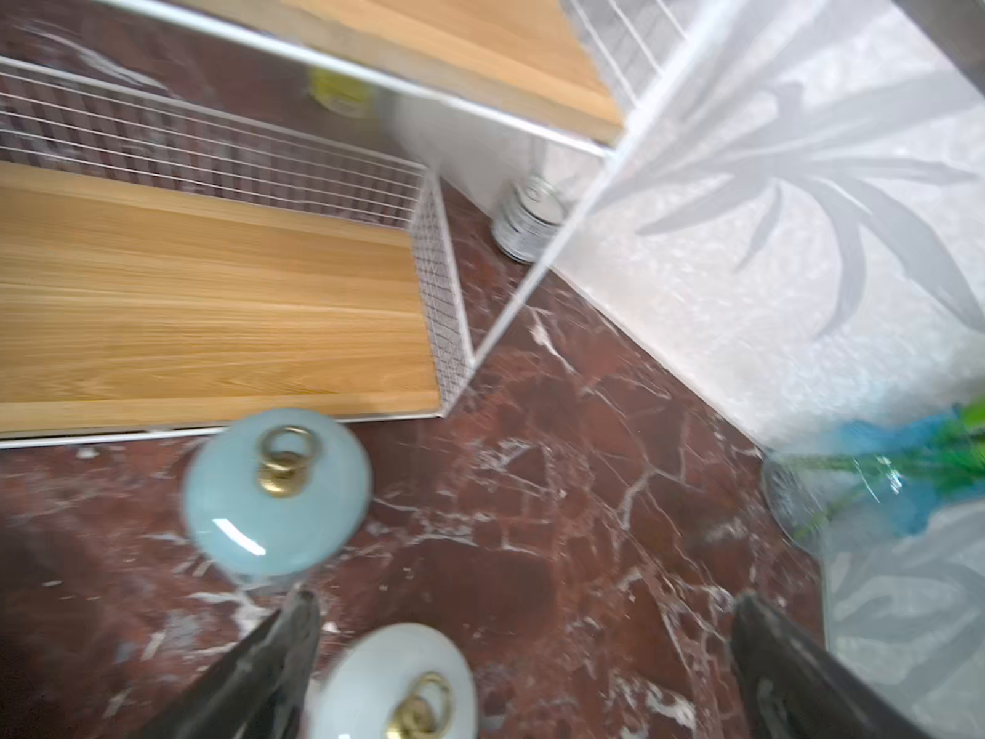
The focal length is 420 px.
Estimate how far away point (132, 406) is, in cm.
25.6
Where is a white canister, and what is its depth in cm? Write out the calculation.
Location: (393, 677)
Endpoints: (323, 681), (474, 681)
Size in pixels = 474 - 323 = 151 px
Real size ~ 7.1 cm
Distance = focal length * real size / size in pixels = 420 * 7.1 / 151 = 19.7 cm
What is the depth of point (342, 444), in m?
0.226
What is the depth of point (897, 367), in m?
0.473
